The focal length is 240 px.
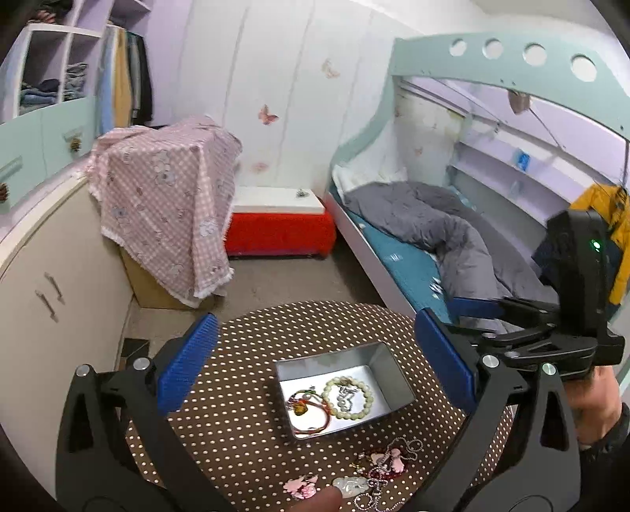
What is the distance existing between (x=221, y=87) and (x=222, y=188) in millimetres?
664

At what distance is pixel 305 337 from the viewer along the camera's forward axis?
349 millimetres

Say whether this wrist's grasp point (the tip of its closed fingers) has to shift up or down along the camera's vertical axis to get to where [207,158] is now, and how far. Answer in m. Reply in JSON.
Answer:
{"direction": "up", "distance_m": 0.348}

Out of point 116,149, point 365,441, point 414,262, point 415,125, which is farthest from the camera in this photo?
point 415,125

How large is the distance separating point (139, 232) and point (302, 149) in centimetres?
114.2

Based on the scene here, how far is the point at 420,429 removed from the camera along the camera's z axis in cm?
23.5

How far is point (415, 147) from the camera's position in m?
1.739

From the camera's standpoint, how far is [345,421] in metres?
0.243

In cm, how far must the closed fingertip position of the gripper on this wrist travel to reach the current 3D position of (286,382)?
20.8

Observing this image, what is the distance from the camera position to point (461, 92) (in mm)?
1122

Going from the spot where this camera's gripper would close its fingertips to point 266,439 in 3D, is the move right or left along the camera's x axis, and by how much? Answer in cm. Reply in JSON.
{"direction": "left", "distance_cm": 5.8}

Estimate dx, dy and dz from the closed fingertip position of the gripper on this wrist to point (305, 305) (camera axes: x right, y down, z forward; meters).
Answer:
(-0.018, 0.070, 0.271)

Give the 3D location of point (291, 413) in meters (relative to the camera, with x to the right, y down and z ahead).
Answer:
(-0.031, 0.205, 0.240)

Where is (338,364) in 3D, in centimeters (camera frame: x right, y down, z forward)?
(2.9, 15.6, 28.6)

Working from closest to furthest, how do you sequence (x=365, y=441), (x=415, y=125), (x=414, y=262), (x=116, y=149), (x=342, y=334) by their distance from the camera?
1. (x=365, y=441)
2. (x=342, y=334)
3. (x=116, y=149)
4. (x=414, y=262)
5. (x=415, y=125)

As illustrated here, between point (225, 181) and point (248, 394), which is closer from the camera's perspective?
point (248, 394)

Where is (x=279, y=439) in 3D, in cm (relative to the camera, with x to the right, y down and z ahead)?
(-4.3, 22.7, 21.1)

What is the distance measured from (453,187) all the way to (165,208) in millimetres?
2236

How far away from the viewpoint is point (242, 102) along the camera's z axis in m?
1.257

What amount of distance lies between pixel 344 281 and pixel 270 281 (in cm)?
47.7

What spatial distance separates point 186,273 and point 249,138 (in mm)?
942

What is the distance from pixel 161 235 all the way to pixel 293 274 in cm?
86.7

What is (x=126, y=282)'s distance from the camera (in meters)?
0.921

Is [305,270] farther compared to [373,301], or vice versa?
[305,270]

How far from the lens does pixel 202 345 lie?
9.1 cm

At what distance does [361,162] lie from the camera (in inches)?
66.80

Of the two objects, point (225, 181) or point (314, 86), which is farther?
point (314, 86)
